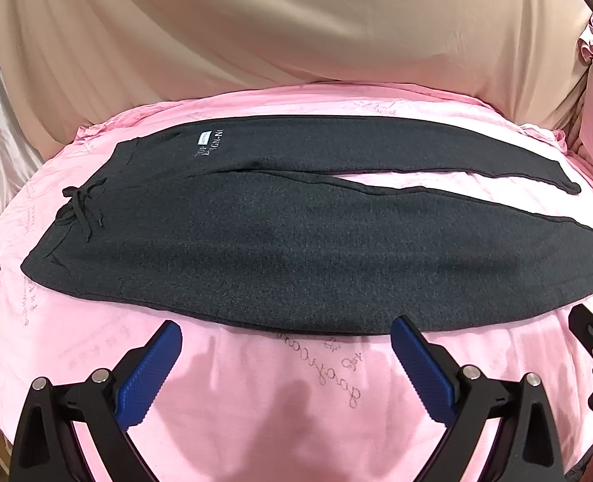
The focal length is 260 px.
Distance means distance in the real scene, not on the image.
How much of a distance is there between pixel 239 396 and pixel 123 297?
0.444 feet

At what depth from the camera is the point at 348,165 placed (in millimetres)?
288

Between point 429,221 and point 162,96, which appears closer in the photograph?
point 429,221

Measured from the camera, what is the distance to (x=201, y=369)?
15.6cm

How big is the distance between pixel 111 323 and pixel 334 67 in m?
0.582

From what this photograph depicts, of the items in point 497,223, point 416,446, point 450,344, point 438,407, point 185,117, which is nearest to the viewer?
point 438,407

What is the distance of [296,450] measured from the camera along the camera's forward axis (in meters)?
0.119

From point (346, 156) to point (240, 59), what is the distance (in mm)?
359

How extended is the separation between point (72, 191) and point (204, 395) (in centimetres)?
36.2

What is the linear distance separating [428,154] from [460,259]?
0.616ft

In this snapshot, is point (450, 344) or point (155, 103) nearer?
point (450, 344)

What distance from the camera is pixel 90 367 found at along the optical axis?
14.4 centimetres

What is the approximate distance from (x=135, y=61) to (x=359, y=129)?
1.632 ft

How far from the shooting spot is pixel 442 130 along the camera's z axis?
34.9 centimetres

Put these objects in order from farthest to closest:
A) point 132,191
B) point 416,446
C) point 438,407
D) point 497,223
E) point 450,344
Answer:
point 132,191
point 497,223
point 450,344
point 416,446
point 438,407

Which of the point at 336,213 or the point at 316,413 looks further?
the point at 336,213

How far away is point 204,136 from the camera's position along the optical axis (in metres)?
0.374

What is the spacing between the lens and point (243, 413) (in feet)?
0.446

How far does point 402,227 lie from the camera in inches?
8.54

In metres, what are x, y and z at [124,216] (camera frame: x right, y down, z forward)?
(-0.204, -0.030, 0.253)

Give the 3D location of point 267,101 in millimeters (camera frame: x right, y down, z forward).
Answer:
(-61, -306, 497)

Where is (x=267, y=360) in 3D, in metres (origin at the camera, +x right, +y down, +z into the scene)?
(-0.020, 0.081, 0.160)

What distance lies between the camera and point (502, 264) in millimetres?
175
